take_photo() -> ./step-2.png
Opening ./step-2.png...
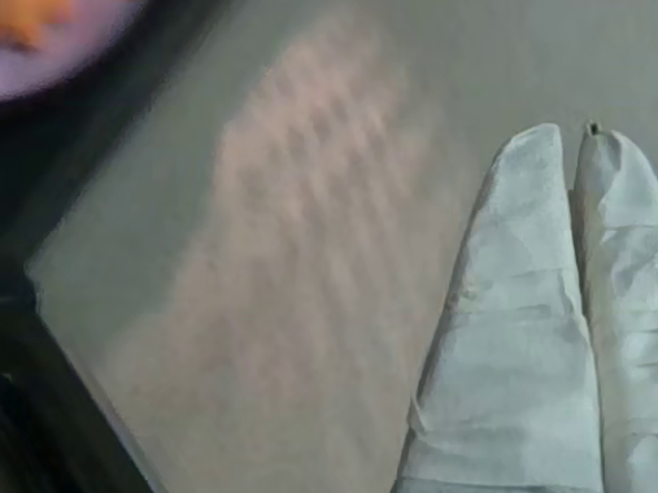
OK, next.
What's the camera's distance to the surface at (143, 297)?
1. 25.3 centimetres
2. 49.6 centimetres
2.
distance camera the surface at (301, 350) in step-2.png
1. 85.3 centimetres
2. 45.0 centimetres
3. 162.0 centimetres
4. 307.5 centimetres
2.
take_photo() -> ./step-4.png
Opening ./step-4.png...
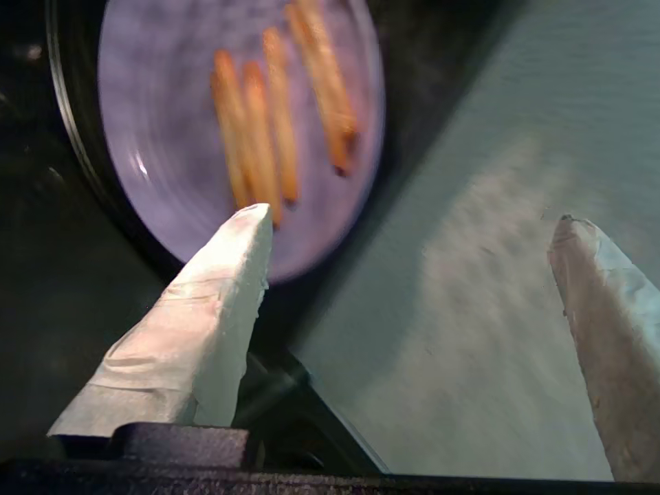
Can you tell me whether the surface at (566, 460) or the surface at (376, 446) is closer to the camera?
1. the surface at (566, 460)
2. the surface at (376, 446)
1.
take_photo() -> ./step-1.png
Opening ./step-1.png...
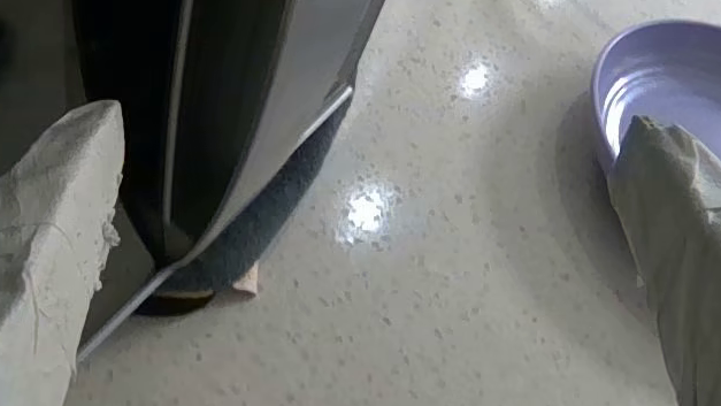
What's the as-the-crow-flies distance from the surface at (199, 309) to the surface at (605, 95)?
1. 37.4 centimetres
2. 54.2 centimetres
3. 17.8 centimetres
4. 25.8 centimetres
4.
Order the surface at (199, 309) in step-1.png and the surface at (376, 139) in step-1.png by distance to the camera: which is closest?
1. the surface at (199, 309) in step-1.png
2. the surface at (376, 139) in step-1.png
1.
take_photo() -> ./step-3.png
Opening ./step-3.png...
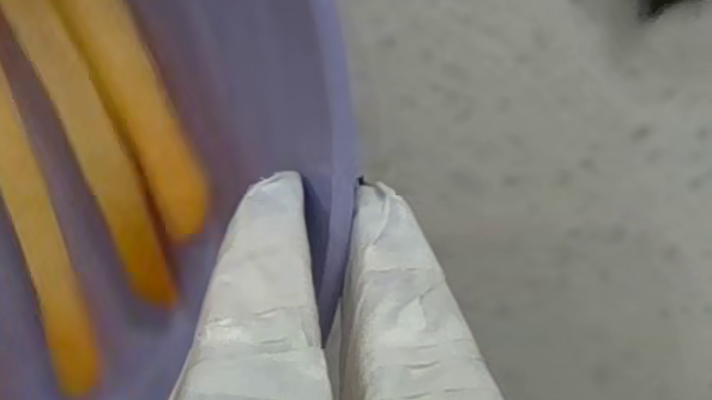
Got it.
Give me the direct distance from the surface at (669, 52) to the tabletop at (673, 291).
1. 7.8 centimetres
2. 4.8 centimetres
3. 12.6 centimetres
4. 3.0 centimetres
2.
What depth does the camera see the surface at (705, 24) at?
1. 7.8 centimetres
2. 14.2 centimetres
2.
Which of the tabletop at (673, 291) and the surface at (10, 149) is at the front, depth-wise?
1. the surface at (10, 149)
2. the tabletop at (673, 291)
1.
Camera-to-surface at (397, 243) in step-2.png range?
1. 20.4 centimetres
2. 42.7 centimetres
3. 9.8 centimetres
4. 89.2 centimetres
2.
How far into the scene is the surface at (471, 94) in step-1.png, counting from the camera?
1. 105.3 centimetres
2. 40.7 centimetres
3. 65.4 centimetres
2.
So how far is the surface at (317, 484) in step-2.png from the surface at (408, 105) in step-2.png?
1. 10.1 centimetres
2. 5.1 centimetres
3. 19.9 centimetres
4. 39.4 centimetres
3.
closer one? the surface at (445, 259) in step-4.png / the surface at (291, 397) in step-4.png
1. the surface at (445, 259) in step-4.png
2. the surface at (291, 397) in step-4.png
1.
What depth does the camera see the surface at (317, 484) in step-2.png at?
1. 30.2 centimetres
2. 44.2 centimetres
2.
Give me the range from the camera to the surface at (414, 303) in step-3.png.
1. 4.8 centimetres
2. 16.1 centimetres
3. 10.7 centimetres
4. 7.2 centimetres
3.
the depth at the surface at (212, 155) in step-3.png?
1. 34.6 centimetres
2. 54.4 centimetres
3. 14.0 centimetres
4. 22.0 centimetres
3.
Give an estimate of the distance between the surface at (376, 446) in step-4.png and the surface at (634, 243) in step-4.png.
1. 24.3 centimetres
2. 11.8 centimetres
1.
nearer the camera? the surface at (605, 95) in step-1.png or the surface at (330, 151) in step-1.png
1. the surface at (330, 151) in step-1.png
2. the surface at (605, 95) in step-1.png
1.
